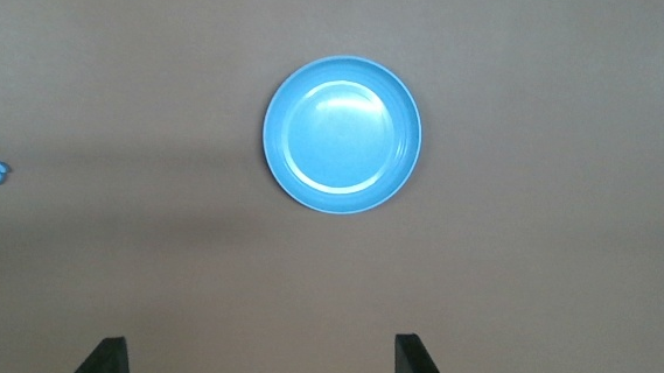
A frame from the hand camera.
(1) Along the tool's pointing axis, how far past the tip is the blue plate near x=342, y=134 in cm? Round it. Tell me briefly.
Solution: Estimated 43 centimetres.
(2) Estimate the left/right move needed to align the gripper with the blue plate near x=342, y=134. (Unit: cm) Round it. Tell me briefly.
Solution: Looks like 8 centimetres to the right.
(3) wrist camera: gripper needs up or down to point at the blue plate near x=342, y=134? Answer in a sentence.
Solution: Go up.
